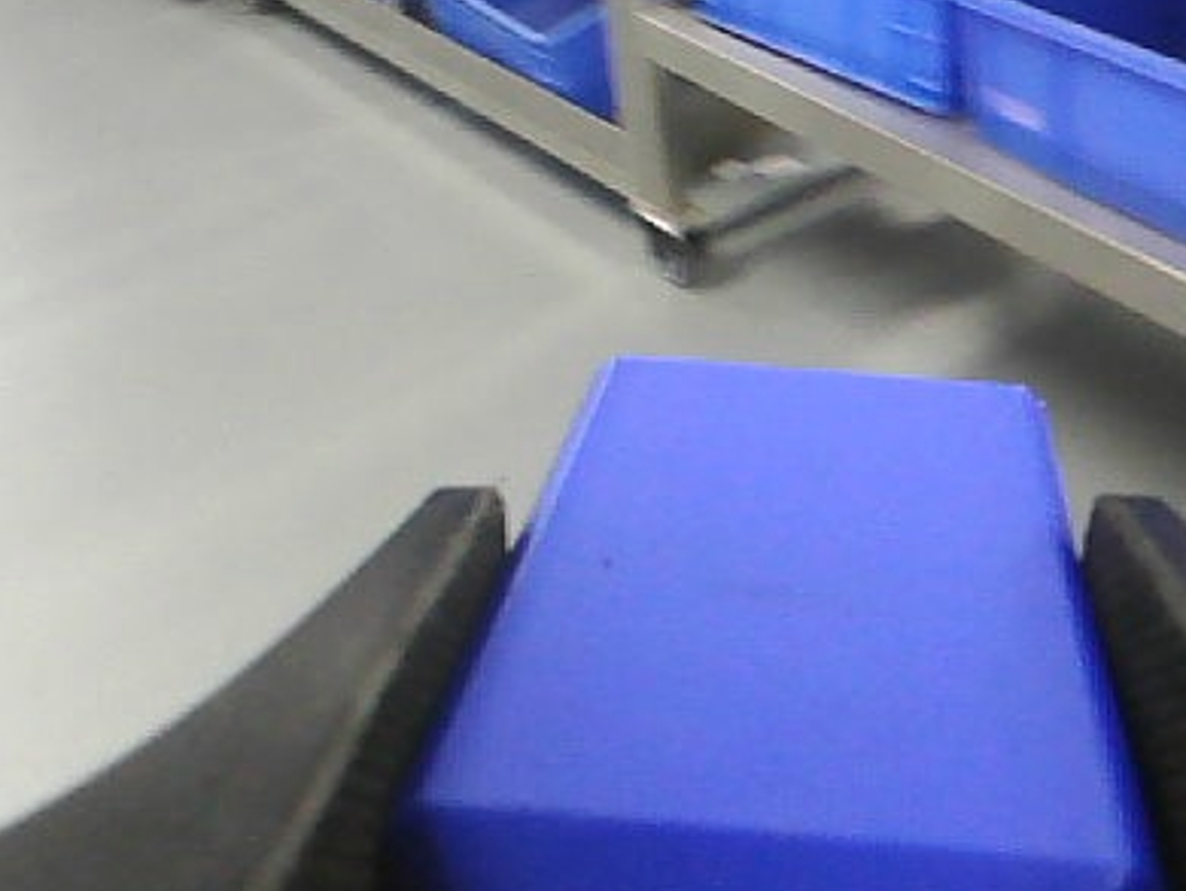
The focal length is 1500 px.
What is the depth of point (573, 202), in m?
2.194
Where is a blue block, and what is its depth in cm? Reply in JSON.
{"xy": [780, 746], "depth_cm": 9.7}
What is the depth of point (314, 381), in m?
1.859
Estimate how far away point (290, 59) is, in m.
2.695
